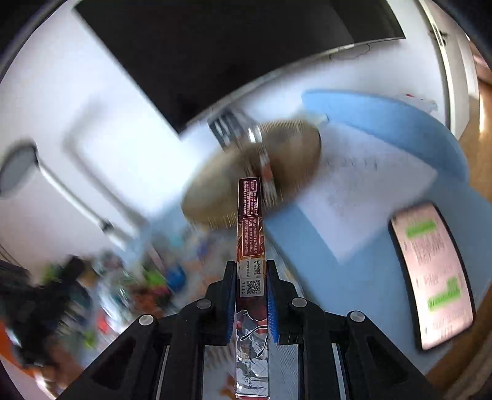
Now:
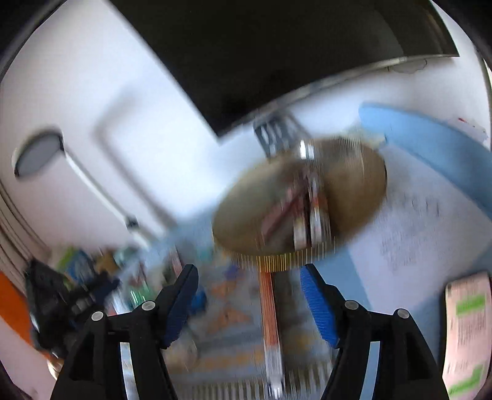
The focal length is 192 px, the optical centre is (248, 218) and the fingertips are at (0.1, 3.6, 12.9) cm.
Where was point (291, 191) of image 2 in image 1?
[246, 172]
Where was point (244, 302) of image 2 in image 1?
[219, 269]
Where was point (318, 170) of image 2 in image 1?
[266, 150]
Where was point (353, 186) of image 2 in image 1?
[294, 158]
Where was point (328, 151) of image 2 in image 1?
[274, 133]
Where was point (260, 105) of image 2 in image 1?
[214, 102]
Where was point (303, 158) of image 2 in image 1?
[253, 143]
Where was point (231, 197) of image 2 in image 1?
[195, 184]
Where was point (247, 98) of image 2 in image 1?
[202, 97]
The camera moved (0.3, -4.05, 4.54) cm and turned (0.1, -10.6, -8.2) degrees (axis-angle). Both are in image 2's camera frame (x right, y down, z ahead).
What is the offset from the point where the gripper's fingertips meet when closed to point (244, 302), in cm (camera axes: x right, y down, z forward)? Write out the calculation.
Match in image 1: (219, 269)
Lens distortion: too large to triangulate
Depth ~ 25.1 cm
Right of the camera ~ -0.6 cm
Down from the camera ~ 11.7 cm
Offset = (right, down, depth) - fingertips = (-0.6, 11.7, 25.1) - (0.1, 3.6, 12.9) = (-0.7, 8.1, 12.2) cm
Is that point where the fingertips would close? no
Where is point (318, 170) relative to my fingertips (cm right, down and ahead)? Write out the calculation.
Match in image 1: (266, 150)
Lens distortion: small
With the camera's turn undone = (266, 150) rotated by (-0.1, 10.6, 8.2) degrees = (313, 154)
Disparity in y = 154 - 170 = -16 px
Pixels from centre = 154 - 218 = -64 px
Depth = (focal length * move down - pixels from centre * move ahead) / disparity = (192 * (-4.05) - (-64) * 4.54) / (-16) = (-777.6 - (-290.56)) / (-16) = -487.04 / (-16) = 30.4 cm
Right of the camera ~ 12.1 cm
Down from the camera ~ -8.2 cm
Offset = (right, down, depth) - fingertips = (12.1, -8.2, 30.4) - (0.1, 3.6, 12.9) = (12.0, -11.8, 17.5) cm
Is that point where the fingertips would close? no
